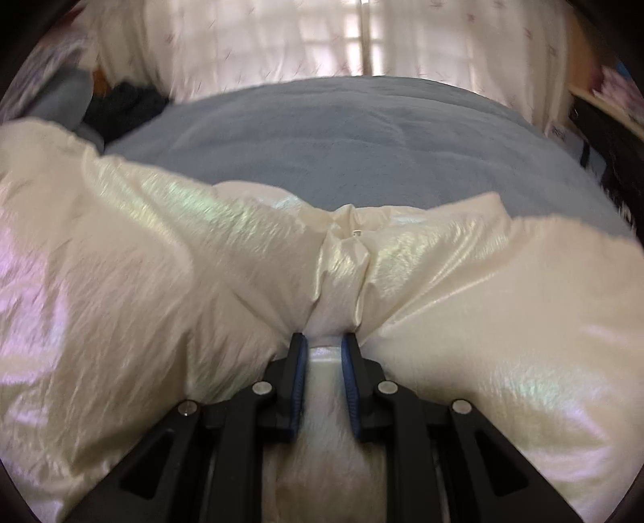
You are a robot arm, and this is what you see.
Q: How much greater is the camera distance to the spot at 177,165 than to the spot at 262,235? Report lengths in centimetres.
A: 18.5 centimeters
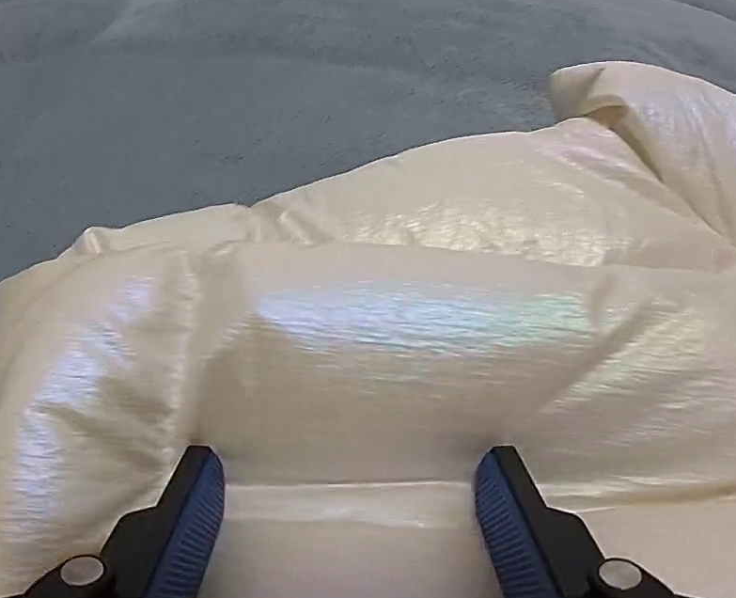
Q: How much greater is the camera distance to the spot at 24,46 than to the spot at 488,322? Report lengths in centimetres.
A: 23.4 centimeters
